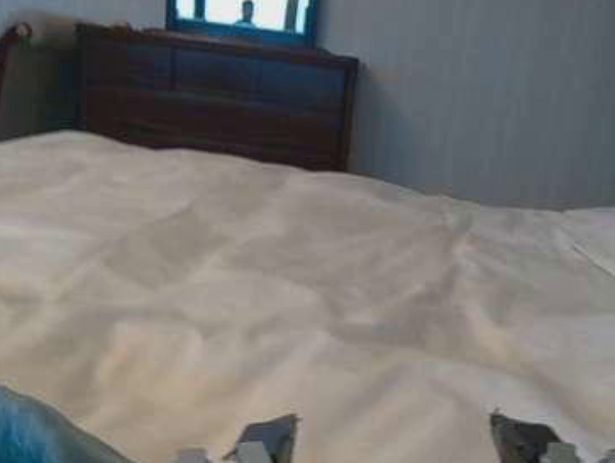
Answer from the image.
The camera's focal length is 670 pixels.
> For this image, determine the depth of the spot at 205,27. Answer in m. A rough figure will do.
3.2
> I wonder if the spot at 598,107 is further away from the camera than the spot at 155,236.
Yes
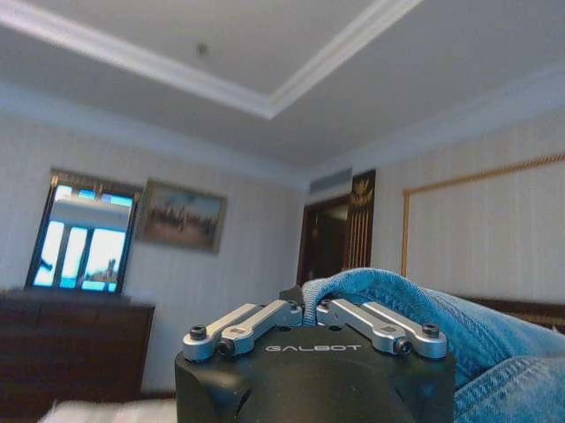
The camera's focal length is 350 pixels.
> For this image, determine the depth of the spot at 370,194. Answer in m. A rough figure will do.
3.1
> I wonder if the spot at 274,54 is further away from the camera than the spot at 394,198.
No
